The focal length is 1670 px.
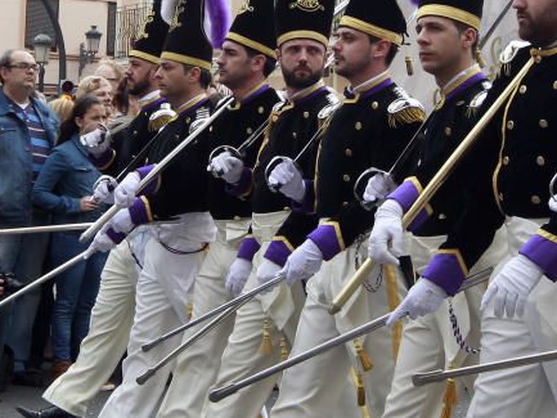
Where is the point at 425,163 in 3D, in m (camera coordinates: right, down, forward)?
(0.50, -0.15, 5.73)

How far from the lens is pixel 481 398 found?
4955 millimetres

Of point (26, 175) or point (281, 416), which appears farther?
point (26, 175)

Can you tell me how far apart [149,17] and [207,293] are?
2.17 m

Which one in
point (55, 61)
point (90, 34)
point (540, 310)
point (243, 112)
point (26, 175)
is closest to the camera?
point (540, 310)

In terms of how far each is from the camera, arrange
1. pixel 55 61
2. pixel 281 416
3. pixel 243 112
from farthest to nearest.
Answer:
1. pixel 55 61
2. pixel 243 112
3. pixel 281 416

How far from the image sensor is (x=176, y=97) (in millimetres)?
8393

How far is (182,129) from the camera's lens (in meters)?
8.20

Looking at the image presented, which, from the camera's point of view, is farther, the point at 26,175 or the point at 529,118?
the point at 26,175

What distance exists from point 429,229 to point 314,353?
65cm

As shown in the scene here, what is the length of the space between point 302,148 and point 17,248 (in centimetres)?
444

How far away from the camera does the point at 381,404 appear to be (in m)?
6.39

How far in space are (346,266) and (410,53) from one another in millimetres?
4215

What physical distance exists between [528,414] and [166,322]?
3276 millimetres

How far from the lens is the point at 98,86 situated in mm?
10777

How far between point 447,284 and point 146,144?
3.87m

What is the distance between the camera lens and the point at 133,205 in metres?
8.06

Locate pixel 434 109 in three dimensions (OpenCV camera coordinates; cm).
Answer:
(54, -35, 582)

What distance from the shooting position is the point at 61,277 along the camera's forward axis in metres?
11.1

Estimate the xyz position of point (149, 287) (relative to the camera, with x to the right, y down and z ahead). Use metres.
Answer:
(-0.62, 0.38, 7.99)

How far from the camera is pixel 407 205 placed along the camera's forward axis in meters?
5.66

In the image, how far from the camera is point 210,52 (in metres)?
8.46
